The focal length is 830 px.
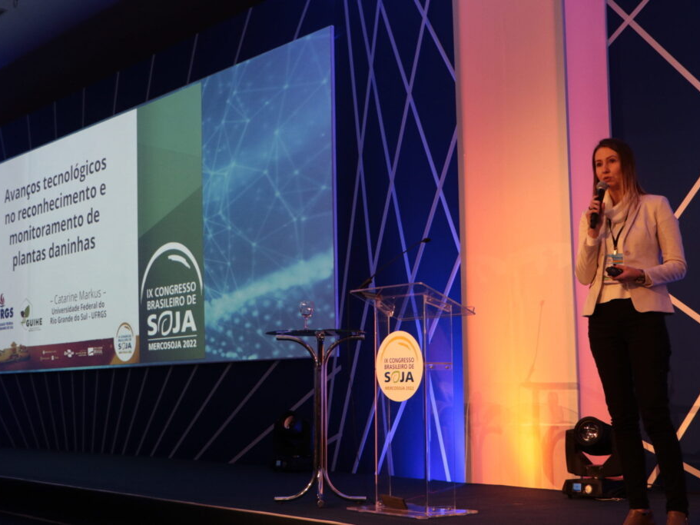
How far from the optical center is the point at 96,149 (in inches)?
272

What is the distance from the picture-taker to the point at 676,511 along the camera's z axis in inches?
92.2

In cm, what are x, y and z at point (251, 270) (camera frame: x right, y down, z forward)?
(-66, 5, 555)

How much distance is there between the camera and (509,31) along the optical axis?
433 centimetres

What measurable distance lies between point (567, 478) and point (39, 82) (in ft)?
20.0

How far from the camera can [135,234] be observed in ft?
21.2

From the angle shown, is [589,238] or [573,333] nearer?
[589,238]

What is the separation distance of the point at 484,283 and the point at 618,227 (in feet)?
5.94

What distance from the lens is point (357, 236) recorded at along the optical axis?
5062 millimetres

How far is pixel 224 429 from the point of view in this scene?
5.77 m

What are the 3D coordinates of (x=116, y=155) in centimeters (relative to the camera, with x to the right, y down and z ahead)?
(-187, -86, 668)

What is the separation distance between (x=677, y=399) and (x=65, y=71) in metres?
5.98

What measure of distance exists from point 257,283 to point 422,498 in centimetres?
256

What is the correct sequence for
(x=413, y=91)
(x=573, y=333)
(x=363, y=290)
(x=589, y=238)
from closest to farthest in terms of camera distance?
(x=589, y=238) < (x=363, y=290) < (x=573, y=333) < (x=413, y=91)

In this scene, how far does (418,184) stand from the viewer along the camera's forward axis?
4738 millimetres

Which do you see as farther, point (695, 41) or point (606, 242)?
point (695, 41)

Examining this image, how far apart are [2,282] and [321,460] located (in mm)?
5542

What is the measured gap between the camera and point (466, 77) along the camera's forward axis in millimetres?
4533

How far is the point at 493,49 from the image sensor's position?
4.41 m

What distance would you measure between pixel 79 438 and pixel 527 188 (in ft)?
15.5

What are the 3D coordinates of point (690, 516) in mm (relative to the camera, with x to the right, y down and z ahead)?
(1190, 889, 2892)

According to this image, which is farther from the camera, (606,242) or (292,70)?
(292,70)

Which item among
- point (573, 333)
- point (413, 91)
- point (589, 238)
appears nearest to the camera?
point (589, 238)
